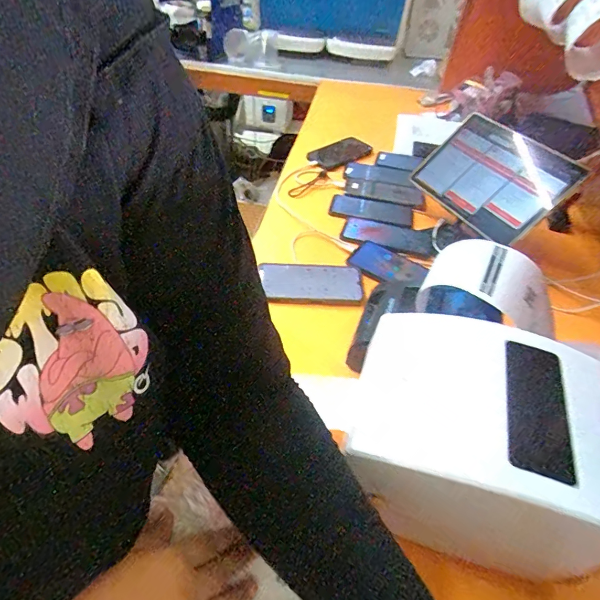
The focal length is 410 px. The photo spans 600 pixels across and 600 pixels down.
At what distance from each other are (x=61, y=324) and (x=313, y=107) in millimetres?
1263

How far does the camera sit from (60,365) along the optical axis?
0.183m

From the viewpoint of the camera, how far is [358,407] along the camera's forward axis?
457mm

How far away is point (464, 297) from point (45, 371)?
1.253 feet

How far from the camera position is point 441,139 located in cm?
103.2

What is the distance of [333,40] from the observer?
4.747 feet

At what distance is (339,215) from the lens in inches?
31.11

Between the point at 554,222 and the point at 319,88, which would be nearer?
the point at 554,222

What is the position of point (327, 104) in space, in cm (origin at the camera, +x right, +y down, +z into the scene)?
(8.3, -59.0, 123.4)

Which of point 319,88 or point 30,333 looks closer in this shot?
point 30,333

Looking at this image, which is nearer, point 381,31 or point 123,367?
point 123,367

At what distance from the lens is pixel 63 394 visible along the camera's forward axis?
0.607 ft

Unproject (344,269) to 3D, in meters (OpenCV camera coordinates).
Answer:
(0.072, -0.049, 0.665)

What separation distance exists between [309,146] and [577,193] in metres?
0.753

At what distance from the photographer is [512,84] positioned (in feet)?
3.242

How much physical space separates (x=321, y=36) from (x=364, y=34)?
154 mm

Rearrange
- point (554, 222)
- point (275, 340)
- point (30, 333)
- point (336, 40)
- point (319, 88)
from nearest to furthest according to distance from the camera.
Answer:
point (30, 333) → point (275, 340) → point (554, 222) → point (319, 88) → point (336, 40)

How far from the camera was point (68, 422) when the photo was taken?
0.614ft

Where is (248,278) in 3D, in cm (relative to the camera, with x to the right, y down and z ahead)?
(-3.5, -1.4, 27.3)

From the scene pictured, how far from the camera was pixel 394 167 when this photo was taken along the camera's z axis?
918 millimetres

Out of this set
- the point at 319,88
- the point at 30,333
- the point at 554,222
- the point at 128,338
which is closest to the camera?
the point at 30,333

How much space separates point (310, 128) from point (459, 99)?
1.435 feet

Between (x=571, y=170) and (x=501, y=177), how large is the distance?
0.101m
